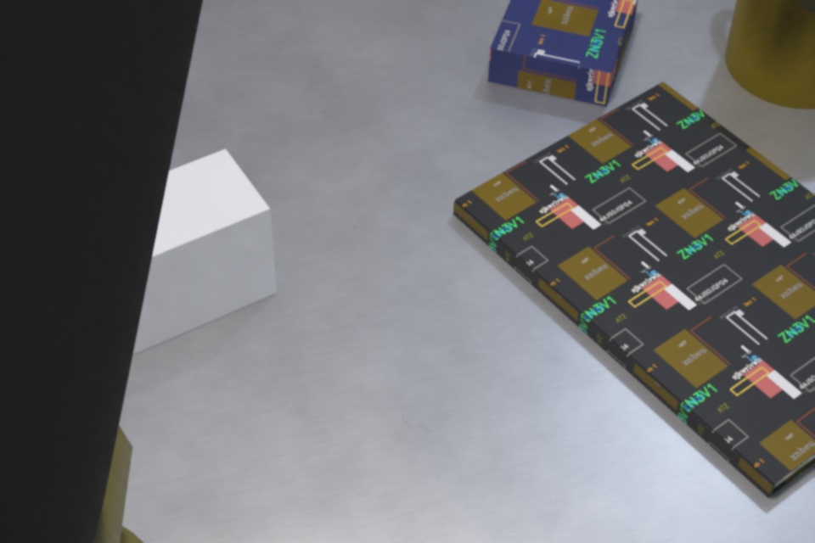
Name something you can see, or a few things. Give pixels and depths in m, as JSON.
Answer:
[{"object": "book", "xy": [676, 270], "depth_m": 0.829}]

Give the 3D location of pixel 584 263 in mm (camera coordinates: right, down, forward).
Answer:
(97, -4, 831)

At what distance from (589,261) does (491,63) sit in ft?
0.550

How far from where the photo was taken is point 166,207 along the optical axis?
77.9 centimetres

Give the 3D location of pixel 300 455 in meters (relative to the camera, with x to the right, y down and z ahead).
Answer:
(-0.053, 0.092, 0.759)

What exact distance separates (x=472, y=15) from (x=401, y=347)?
0.926 ft

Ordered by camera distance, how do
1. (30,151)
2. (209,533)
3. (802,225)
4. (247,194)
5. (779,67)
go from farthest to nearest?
(779,67)
(802,225)
(247,194)
(209,533)
(30,151)

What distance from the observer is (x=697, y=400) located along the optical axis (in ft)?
2.527

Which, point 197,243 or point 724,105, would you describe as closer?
point 197,243

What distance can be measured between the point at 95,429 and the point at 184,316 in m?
0.288

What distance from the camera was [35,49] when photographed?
1.237 feet

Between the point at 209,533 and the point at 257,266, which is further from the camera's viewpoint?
the point at 257,266

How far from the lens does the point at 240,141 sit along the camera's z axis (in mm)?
909

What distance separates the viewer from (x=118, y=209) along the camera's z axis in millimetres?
431

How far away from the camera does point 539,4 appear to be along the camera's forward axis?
3.130 feet

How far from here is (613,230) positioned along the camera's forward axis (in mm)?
848

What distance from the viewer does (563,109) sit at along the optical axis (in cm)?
93.2

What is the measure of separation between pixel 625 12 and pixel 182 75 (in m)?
0.584
